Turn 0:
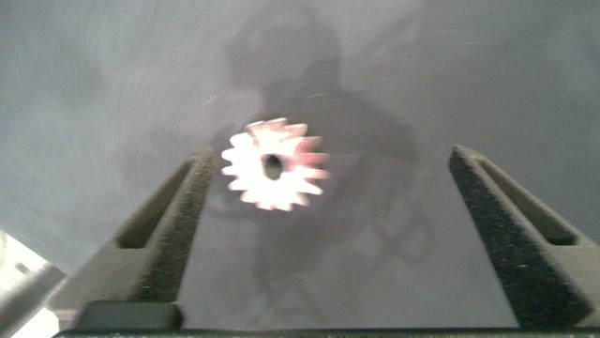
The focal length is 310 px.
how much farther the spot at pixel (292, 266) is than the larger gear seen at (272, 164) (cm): 5.6
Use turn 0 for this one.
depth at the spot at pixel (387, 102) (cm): 16.9
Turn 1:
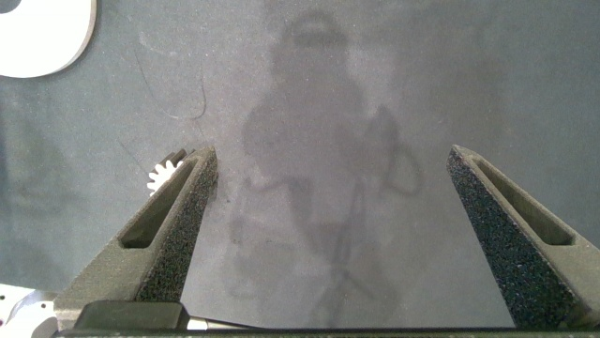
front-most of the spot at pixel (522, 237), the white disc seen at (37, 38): spot at pixel (522, 237)
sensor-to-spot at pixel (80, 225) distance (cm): 30.0
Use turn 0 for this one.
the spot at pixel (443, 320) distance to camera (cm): 23.0
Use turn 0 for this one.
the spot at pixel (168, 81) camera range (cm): 16.5
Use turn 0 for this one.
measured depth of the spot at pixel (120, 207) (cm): 19.2
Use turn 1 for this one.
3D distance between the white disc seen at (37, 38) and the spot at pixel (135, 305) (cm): 26.6
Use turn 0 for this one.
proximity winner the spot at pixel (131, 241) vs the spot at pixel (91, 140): spot at pixel (131, 241)
